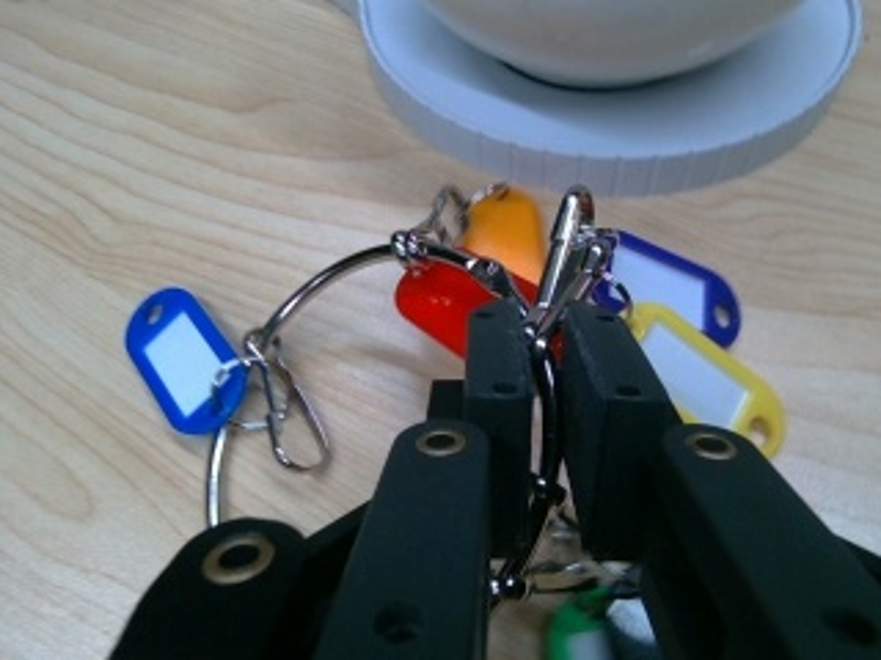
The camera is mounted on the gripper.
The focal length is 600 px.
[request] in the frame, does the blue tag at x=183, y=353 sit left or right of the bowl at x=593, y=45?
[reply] left
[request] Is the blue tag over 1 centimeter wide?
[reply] yes
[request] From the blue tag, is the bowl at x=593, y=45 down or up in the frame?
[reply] up
